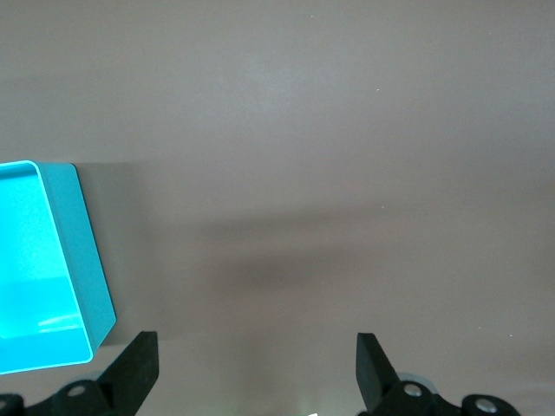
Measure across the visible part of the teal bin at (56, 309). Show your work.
Physical size ~ 33.2 cm
Opposite edges: (58, 163), (58, 366)
Size in pixels = 366 - 163 = 203 px
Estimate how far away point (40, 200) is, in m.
0.576
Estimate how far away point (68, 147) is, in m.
0.555
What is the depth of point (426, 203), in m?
0.581
